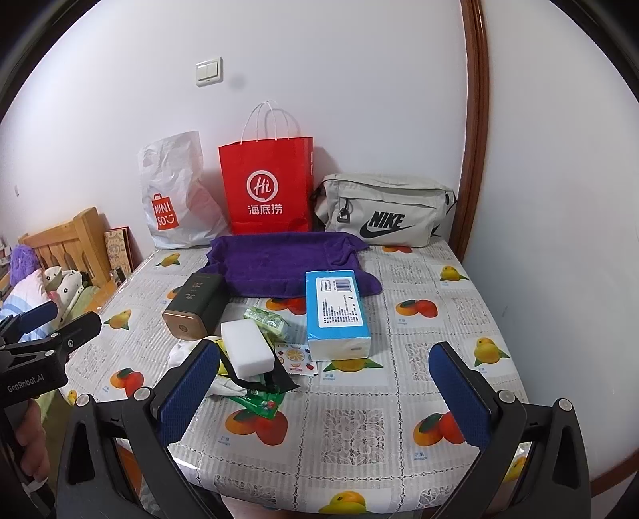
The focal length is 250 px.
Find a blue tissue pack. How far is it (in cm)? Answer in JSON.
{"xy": [338, 334], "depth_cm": 33.1}
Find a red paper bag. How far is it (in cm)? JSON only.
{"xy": [267, 175], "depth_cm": 57.6}
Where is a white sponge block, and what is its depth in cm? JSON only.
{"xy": [249, 352], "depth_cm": 28.8}
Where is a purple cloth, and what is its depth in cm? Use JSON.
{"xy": [258, 265], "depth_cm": 56.2}
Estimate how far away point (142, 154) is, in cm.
46.7
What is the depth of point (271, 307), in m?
0.454
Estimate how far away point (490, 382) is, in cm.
29.7
